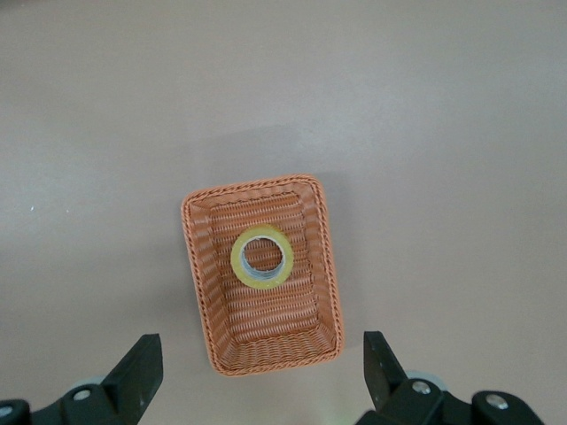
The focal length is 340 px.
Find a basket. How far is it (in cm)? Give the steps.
Pixel: (259, 331)
Edge pixels: (249, 182), (280, 368)
Apparent span = √((280 - 249)² + (368 - 182)²) = 189 px
Real span ≈ 34.2 cm
Distance from the camera = focal length × real span / apparent span = 340 × 34.2 / 189 = 61.5 cm
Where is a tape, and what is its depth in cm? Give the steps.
Pixel: (260, 279)
Edge pixels: (240, 280), (284, 235)
Apparent span = √((284 - 240)² + (280 - 235)²) = 63 px
Real span ≈ 11.2 cm
Distance from the camera = focal length × real span / apparent span = 340 × 11.2 / 63 = 60.4 cm
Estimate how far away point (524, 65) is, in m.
0.612
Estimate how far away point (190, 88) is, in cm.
61.1
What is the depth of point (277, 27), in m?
0.599
